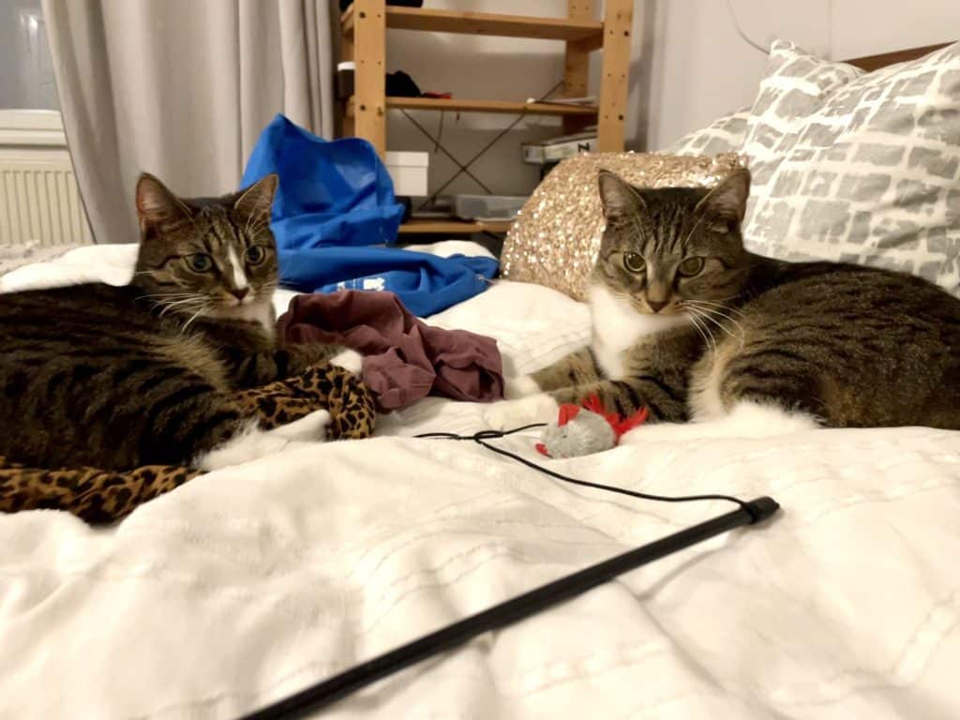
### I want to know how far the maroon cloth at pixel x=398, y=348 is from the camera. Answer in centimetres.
80.0 cm

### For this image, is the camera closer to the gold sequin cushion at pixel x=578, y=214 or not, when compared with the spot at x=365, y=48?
yes

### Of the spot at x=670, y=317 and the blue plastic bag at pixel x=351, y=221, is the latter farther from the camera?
yes

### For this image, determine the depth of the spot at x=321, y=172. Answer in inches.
49.0 in

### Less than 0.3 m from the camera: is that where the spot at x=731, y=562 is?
no

